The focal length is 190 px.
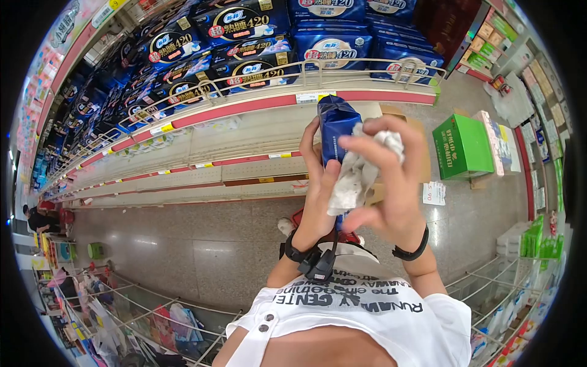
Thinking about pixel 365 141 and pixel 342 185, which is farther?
pixel 342 185

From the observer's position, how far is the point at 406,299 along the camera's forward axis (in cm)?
20.0

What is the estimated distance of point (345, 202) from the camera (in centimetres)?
15.4

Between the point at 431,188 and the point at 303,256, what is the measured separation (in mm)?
1604

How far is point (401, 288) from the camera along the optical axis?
0.742 feet

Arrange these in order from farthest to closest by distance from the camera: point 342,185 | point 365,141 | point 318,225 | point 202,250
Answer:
point 202,250, point 318,225, point 342,185, point 365,141

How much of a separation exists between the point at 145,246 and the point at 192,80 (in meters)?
1.855

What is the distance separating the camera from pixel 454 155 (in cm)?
110.0

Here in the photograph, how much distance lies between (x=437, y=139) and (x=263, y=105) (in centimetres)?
169.5

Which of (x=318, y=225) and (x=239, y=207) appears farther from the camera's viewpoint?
(x=239, y=207)

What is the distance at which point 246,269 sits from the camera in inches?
53.99

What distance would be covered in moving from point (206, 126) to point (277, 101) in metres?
0.459

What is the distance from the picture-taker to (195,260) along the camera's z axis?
4.390 ft

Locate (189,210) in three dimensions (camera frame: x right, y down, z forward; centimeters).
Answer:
(-86.6, 24.6, 140.1)

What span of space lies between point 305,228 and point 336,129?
0.429 ft

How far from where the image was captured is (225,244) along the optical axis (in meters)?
1.390

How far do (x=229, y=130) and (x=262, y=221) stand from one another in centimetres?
89.1

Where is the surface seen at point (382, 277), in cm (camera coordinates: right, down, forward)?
(16.0, 17.1, 27.1)

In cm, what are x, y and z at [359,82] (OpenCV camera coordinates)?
(13.6, -20.0, 32.3)

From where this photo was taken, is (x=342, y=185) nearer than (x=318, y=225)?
Yes

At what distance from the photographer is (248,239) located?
1409 mm

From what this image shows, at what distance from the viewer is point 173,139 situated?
27.50 inches

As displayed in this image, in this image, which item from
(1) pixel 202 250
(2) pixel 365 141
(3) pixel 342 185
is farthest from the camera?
(1) pixel 202 250
